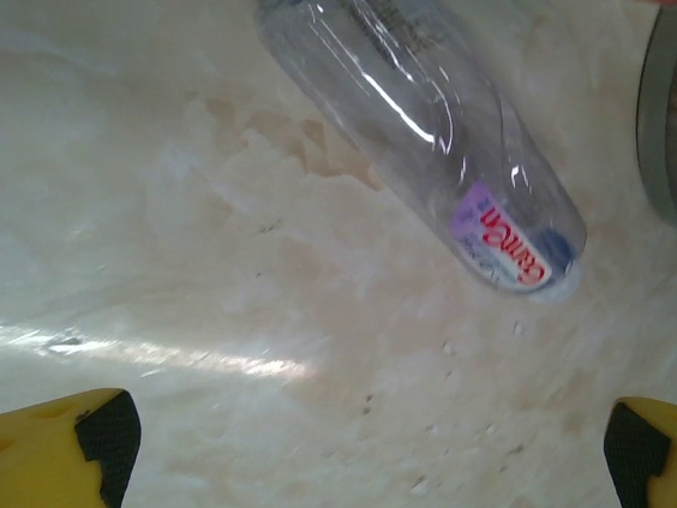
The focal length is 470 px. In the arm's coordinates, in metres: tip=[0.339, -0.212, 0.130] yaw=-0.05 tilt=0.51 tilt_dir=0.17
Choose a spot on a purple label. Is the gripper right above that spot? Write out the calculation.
Purple label: pixel (502, 243)
Where the gripper would land: (232, 243)
Offset right in the image ≈ 0.091 m
Offset up in the image ≈ 0.003 m
Image right, in the arm's axes = (cos(yaw), sin(yaw)) = (cos(-0.05), sin(-0.05)) = (0.999, -0.050)
Image up, in the arm's axes = (-sin(yaw), cos(yaw)) = (0.050, 0.999)
Move = offset right × image right + offset up × image up = 0.091 × (0.999, -0.050) + 0.003 × (0.050, 0.999) = (0.091, -0.002) m
New position = tip + move = (0.339, -0.212) + (0.091, -0.002) = (0.430, -0.214) m
Length of the move = √(0.091² + (-0.002)²) = 0.091 m
Lined up (within 0.02 m)? 0.091 ≥ 0.02, so no
